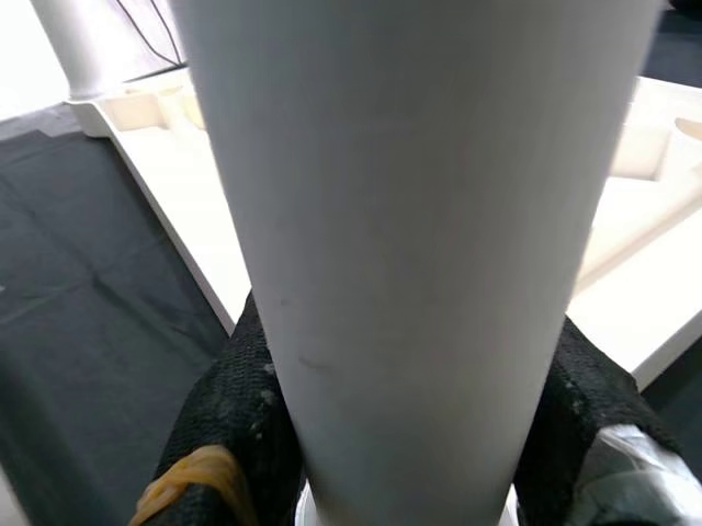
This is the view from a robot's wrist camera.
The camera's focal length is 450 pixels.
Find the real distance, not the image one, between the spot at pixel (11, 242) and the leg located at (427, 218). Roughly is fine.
~37 cm
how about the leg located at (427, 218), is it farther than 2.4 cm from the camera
yep
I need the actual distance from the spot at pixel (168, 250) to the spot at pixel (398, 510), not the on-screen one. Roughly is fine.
About 27 cm.
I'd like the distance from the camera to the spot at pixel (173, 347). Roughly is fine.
Around 23 cm.
